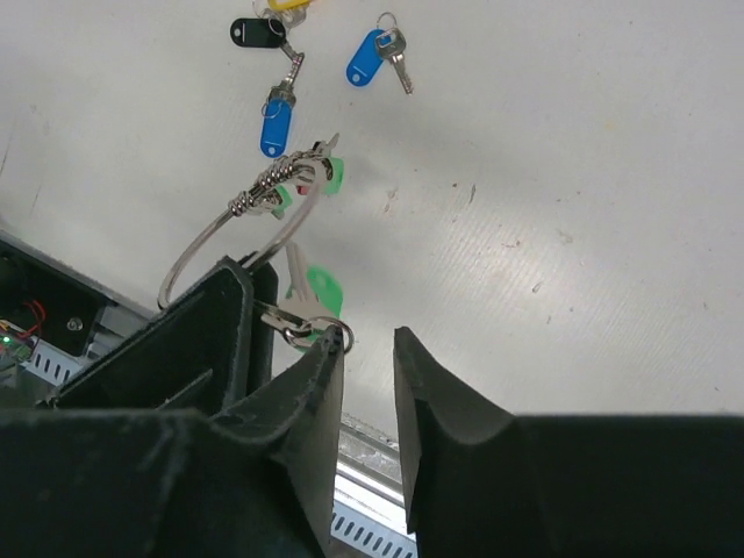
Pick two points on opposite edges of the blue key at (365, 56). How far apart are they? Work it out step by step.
Real size ≈ 2.3 cm
Edge pixels: (357, 51), (380, 65)
Apparent size = sqrt((380 - 357)^2 + (65 - 51)^2) = 27 px
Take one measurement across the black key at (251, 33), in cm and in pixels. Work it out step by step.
Real size ≈ 4.8 cm
Edge pixels: (230, 33), (285, 33)
Apparent size = 285 - 230 = 55 px
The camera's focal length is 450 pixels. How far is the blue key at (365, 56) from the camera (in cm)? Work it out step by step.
Depth = focal length * real size / apparent size = 450 * 2.3 / 27 = 38.3 cm
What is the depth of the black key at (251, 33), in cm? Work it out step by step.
Depth = focal length * real size / apparent size = 450 * 4.8 / 55 = 39.3 cm
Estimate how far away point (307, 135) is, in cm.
38.9
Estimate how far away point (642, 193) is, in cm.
36.7
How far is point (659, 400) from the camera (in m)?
0.40
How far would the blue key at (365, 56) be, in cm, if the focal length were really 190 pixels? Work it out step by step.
Depth = focal length * real size / apparent size = 190 * 2.3 / 27 = 16.2 cm
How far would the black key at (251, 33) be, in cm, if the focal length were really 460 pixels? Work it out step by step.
Depth = focal length * real size / apparent size = 460 * 4.8 / 55 = 40.1 cm
